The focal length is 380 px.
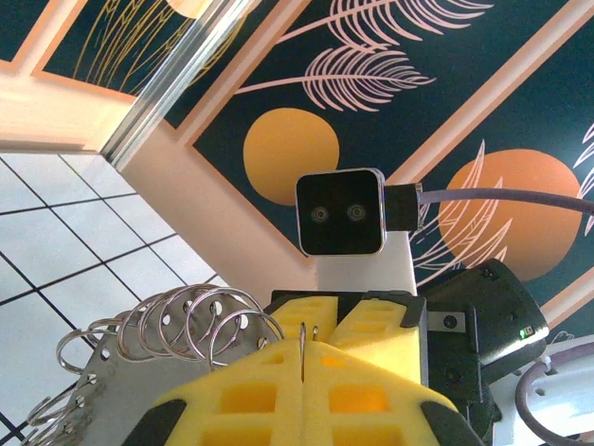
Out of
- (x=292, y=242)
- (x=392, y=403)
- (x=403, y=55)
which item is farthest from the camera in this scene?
(x=292, y=242)

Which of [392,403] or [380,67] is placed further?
[380,67]

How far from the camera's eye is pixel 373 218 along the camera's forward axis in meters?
0.178

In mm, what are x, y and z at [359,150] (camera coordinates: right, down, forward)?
(111, -129, 666)

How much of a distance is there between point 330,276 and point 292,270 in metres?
0.534

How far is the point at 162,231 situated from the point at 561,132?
2.209 feet

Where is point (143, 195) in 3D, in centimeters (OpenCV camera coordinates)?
(-30.8, -5.5, 74.7)

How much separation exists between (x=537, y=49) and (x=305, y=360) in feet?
2.313

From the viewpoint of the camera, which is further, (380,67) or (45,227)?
(380,67)

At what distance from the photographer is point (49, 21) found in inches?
16.85

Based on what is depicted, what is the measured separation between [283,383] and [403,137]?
633 millimetres

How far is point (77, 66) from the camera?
51.2 cm

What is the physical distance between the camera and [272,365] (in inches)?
3.05

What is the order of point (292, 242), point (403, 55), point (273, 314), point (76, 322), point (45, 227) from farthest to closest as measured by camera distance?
point (292, 242) > point (403, 55) > point (45, 227) > point (76, 322) > point (273, 314)

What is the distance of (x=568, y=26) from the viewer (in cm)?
57.8

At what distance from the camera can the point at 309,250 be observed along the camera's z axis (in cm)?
18.8

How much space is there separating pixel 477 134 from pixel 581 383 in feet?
1.515

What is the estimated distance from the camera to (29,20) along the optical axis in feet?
1.345

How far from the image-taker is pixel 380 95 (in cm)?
64.3

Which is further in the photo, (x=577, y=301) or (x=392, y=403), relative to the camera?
(x=577, y=301)

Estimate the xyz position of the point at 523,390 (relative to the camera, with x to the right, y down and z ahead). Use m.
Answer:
(0.155, 0.115, 0.255)

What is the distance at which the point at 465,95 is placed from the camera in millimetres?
620

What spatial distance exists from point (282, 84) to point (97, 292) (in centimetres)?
45.5
